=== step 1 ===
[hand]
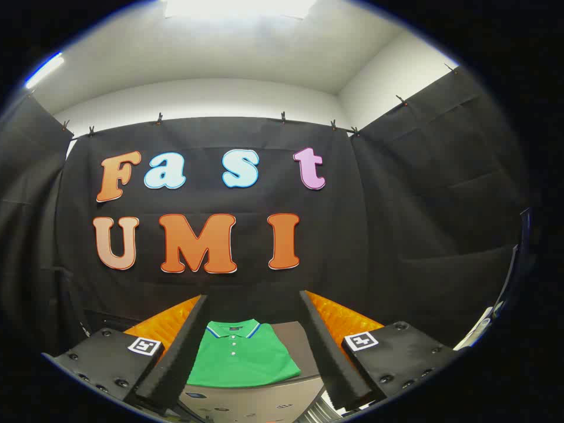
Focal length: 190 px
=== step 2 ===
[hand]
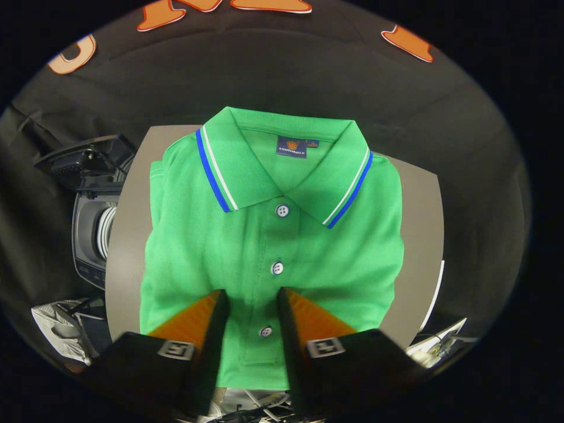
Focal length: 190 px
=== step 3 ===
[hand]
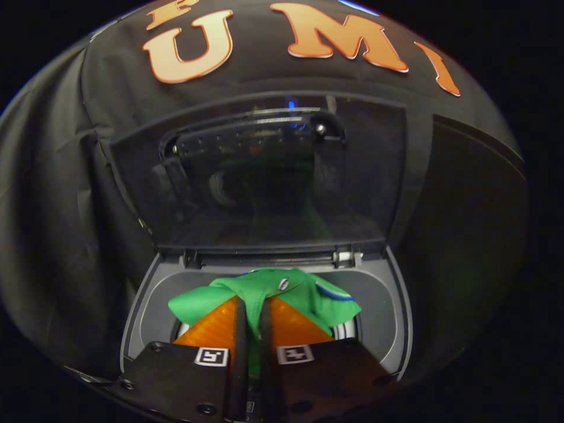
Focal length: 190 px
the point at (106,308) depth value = 17.4 inches
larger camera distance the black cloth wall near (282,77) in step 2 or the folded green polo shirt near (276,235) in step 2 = the black cloth wall
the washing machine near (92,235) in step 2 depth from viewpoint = 12.2 inches
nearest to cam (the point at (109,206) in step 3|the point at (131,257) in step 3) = the point at (109,206) in step 3
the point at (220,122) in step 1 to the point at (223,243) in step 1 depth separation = 9.7 inches
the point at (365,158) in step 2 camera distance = 7.0 inches
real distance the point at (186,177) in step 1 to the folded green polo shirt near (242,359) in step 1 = 40.1 inches
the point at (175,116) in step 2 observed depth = 22.0 inches
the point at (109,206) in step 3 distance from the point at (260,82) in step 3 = 29.3 inches
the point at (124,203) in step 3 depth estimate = 23.5 inches
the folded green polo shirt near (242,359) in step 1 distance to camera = 12.6 inches
